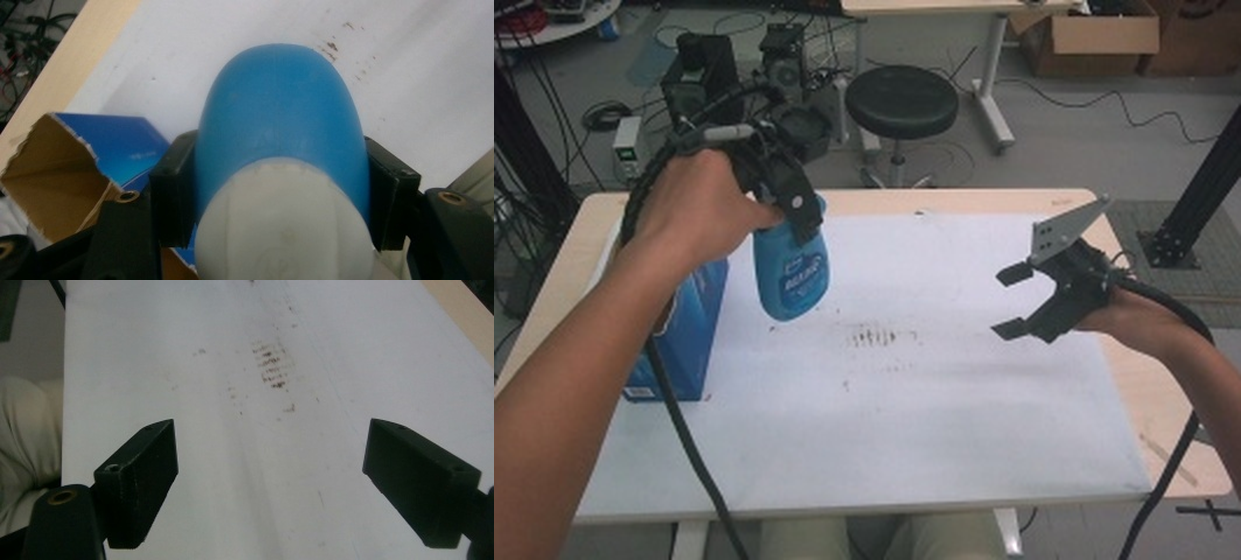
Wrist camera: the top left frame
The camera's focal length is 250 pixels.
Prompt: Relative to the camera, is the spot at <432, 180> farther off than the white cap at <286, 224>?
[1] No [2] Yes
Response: 2

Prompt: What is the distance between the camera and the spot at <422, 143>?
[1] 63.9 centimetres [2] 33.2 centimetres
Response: 2

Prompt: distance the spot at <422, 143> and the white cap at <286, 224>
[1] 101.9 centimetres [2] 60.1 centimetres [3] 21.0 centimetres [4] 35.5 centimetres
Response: 4

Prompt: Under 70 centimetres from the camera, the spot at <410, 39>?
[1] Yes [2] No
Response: 1

